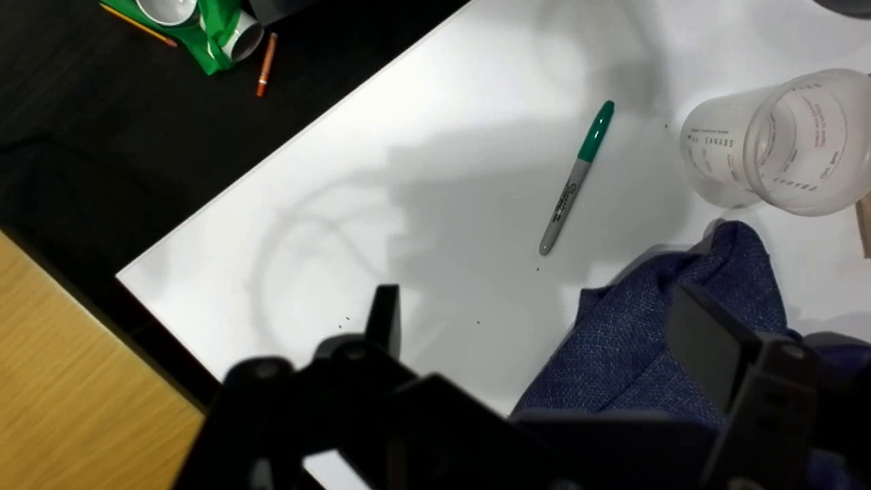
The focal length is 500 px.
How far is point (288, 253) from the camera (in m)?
0.417
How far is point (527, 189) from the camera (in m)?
0.416
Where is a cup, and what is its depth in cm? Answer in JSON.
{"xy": [246, 38], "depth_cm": 101.6}
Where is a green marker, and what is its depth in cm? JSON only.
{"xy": [603, 118], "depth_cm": 39.2}
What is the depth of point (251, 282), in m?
0.421
